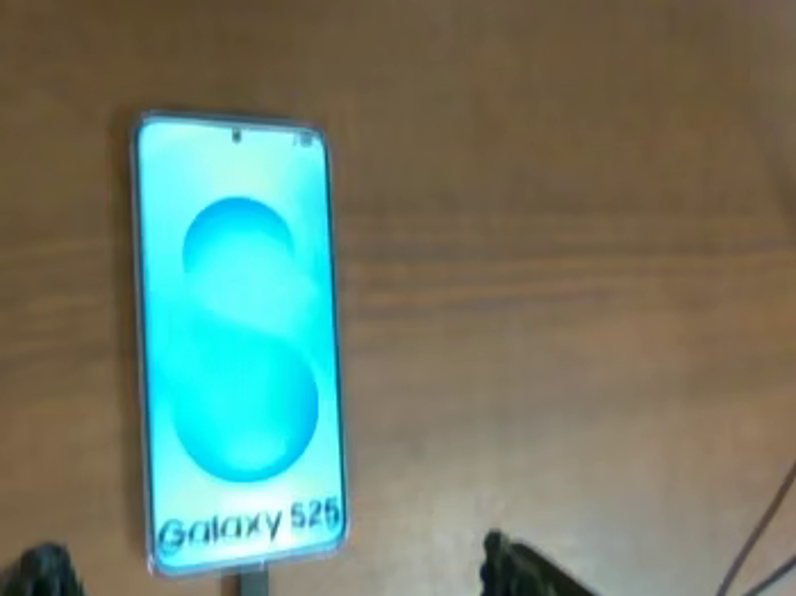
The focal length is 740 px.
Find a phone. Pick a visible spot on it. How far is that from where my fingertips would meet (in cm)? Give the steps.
Where the fingertips would meet: pixel (281, 580), depth ~ 9.5 cm
Phone: pixel (233, 194), depth ~ 24.5 cm
Forward = object depth - fingertip depth = 24.5 - 9.5 = 15.0 cm
Right of the fingertips ~ -1.7 cm
Down from the fingertips ~ -7.5 cm
Total distance = sqrt(forward**2 + right**2 + down**2) = sqrt(15.0**2 + (-1.7)**2 + (-7.5)**2) = 16.9 cm
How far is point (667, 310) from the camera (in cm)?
34.4
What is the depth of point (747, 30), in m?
0.385
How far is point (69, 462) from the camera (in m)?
0.224
